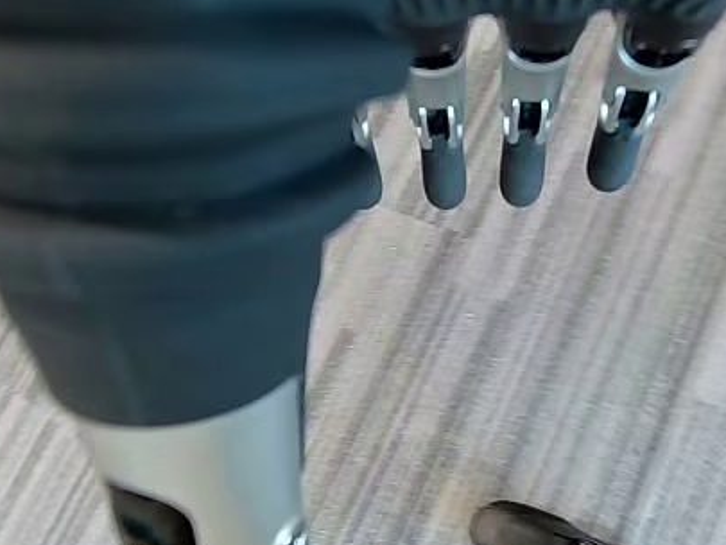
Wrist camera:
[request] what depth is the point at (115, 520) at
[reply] Estimated at 6.5 cm.
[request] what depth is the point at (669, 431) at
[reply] Estimated at 55.4 cm.
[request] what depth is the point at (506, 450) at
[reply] Estimated at 59.5 cm.
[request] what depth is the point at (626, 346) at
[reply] Estimated at 59.1 cm.
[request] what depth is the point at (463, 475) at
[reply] Estimated at 60.1 cm.
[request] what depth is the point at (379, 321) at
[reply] Estimated at 68.9 cm.
